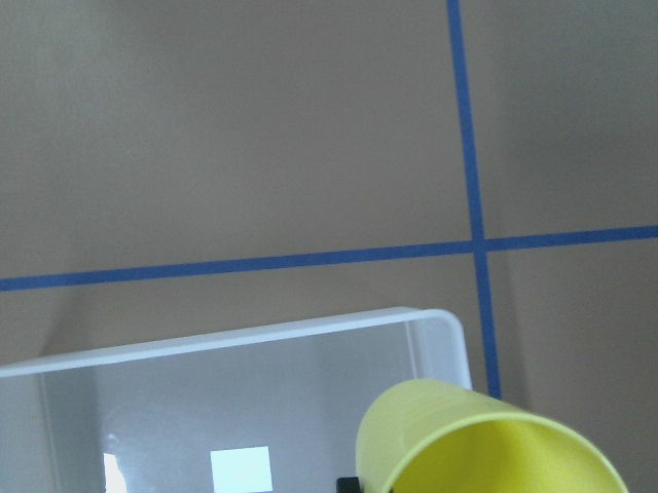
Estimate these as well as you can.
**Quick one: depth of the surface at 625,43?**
Its depth is about 37.6 centimetres.

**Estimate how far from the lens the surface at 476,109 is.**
Estimated at 37.5 centimetres.

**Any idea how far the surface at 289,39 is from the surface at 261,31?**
Around 2.3 centimetres.

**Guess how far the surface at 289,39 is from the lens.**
It's 37.6 centimetres away.

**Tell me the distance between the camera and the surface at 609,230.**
About 37.5 centimetres from the camera.

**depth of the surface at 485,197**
It's about 37.5 centimetres away.

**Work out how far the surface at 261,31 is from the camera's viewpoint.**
Maybe 37.6 centimetres.

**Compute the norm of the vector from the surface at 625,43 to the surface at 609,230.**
My estimate is 14.9 centimetres.

